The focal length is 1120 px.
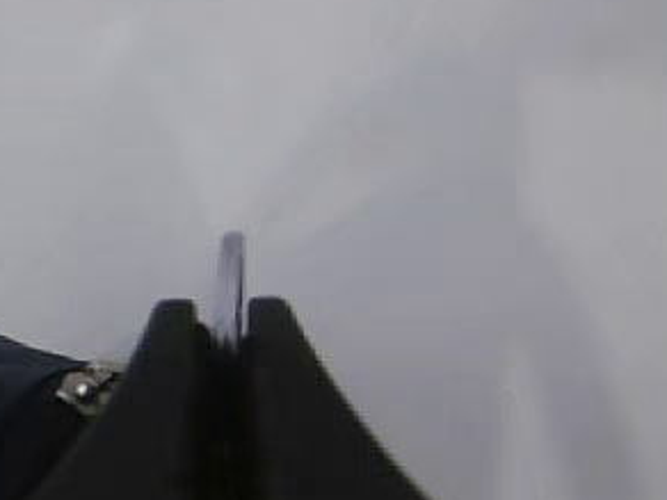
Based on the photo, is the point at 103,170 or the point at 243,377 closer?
the point at 243,377

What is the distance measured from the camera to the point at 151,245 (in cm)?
34.0

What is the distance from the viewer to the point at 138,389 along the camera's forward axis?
0.10 m

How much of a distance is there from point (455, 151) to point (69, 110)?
130 mm

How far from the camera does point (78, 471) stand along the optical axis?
0.283 ft

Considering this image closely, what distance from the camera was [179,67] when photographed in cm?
36.0

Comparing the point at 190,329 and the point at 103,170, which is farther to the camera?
the point at 103,170

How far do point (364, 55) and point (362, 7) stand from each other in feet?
0.06

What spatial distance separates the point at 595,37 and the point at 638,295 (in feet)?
0.25

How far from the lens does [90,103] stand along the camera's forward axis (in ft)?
1.19

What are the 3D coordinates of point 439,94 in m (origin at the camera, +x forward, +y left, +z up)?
(0.334, -0.032, 0.046)

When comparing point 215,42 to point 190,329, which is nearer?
point 190,329

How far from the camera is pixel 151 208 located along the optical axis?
0.34m

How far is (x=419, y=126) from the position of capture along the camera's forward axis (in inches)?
13.08

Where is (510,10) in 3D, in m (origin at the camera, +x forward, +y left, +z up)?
(0.337, -0.053, 0.072)

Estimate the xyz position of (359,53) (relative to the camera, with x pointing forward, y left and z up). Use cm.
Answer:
(34.5, -0.8, 6.1)

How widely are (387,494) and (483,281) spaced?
230 mm

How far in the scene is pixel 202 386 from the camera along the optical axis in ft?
0.33

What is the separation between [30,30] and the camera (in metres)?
0.38

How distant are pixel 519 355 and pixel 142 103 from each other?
144 millimetres
